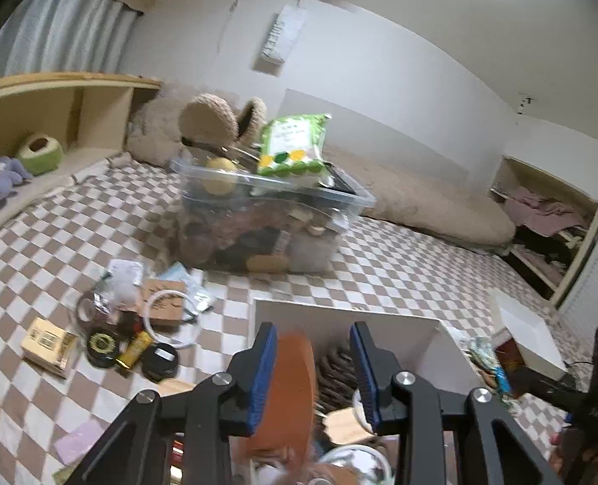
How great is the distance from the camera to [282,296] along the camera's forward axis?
0.465 meters

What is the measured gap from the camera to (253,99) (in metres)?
0.404

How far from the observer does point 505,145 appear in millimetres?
1250

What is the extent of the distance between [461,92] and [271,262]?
145.9 centimetres

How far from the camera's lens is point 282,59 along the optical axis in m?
0.916

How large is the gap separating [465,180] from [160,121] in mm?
1651

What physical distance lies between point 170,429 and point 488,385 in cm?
56.2

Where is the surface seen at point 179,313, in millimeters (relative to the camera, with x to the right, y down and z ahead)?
(-165, 94, 319)

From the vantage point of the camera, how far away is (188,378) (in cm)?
26.1

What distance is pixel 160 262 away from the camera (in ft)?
1.393

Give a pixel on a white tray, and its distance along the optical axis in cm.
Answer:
(525, 337), 55.0 cm

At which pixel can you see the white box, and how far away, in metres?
[343,316], 0.288 metres

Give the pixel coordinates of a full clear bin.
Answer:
(267, 223)

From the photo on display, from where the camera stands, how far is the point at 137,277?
0.362 m

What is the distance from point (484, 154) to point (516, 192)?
0.326 metres

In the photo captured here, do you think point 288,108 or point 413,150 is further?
point 413,150

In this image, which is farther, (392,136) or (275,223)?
(392,136)

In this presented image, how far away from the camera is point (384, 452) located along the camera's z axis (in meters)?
0.196

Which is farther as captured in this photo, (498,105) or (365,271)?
(498,105)

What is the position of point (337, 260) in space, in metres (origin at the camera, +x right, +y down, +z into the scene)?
(0.097, 0.046, 0.643)
